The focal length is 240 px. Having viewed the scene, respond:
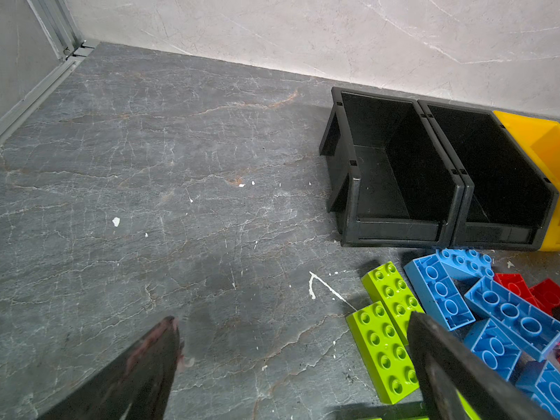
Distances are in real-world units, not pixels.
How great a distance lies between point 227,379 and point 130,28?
53.8 centimetres

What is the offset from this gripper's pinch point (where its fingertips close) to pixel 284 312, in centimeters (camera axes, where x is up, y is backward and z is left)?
(-4.0, -12.5, 0.2)

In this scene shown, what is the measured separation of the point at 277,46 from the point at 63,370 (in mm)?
500

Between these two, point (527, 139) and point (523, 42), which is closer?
point (527, 139)

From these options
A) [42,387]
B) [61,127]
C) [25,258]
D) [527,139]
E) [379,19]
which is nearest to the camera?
[42,387]

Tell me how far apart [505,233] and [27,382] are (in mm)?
449

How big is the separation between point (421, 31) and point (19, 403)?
66.5 centimetres

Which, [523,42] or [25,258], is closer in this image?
[25,258]

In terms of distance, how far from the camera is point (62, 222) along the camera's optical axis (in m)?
0.244

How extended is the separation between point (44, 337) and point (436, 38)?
2.179 feet

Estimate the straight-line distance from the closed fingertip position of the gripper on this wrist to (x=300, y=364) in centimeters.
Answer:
12.8

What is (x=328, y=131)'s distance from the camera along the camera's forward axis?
0.303 meters

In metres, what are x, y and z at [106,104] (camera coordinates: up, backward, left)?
(0.138, -0.339, 0.240)

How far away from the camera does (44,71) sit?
417mm

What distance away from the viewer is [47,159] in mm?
281

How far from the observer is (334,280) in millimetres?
242

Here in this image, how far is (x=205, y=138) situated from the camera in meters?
0.327

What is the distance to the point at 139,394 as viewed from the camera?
88 millimetres

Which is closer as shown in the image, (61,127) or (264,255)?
(264,255)

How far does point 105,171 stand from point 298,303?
0.836 feet

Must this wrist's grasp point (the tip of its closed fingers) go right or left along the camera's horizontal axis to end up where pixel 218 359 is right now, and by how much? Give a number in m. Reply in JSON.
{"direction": "left", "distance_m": 0.054}

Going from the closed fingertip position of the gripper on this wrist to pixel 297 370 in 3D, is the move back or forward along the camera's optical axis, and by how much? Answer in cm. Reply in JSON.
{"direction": "forward", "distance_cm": 10.2}

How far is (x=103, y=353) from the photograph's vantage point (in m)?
0.193

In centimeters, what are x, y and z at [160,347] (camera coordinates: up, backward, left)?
(-4.8, -9.3, 4.4)

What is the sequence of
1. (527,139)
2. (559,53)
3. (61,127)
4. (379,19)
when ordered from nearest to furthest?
(61,127)
(527,139)
(379,19)
(559,53)

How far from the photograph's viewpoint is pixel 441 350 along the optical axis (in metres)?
0.070

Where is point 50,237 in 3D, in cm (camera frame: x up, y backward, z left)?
(-2.3, -23.6, 21.3)
